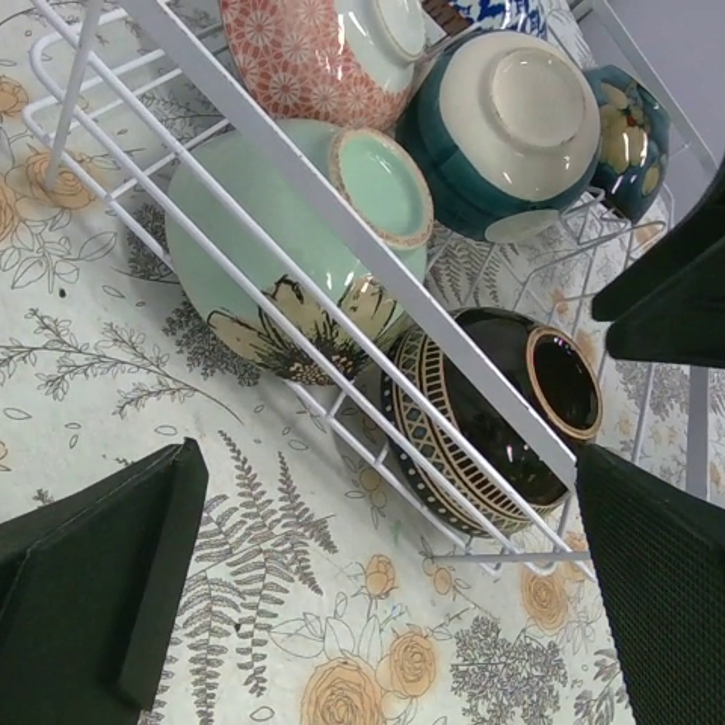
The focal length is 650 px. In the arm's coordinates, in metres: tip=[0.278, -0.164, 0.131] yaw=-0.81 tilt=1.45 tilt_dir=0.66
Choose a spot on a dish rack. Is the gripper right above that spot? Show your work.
Dish rack: at (175, 52)
Going straight down, the gripper lands at: (166, 558)
Gap right in the picture ~ -0.065 m
Gap up in the picture ~ 0.096 m
Picture right, in the arm's axes = (cos(yaw), sin(yaw)) = (cos(-0.81), sin(-0.81)) = (0.689, -0.724)
Picture up, in the arm's axes = (-sin(yaw), cos(yaw)) = (0.724, 0.689)
Move = gap right * picture right + gap up * picture up = -0.065 * (0.689, -0.724) + 0.096 * (0.724, 0.689) = (0.025, 0.113) m
Target = tip + move = (0.278, -0.164) + (0.025, 0.113) = (0.303, -0.051) m
Length of the move = sqrt(0.025**2 + 0.113**2) = 0.116 m
Lined up (within 0.02 m)? 0.116 >= 0.02, so no
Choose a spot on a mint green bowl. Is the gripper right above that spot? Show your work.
Mint green bowl: at (357, 157)
Going straight down, the gripper lands at: (166, 558)
Gap right in the picture ~ 0.012 m
Gap up in the picture ~ 0.134 m
Picture right, in the arm's axes = (cos(yaw), sin(yaw)) = (cos(-0.81), sin(-0.81)) = (0.689, -0.724)
Picture up, in the arm's axes = (-sin(yaw), cos(yaw)) = (0.724, 0.689)
Move = gap right * picture right + gap up * picture up = 0.012 * (0.689, -0.724) + 0.134 * (0.724, 0.689) = (0.105, 0.084) m
Target = tip + move = (0.278, -0.164) + (0.105, 0.084) = (0.383, -0.080) m
Length of the move = sqrt(0.105**2 + 0.084**2) = 0.134 m
Lined up (within 0.02 m)? 0.134 >= 0.02, so no
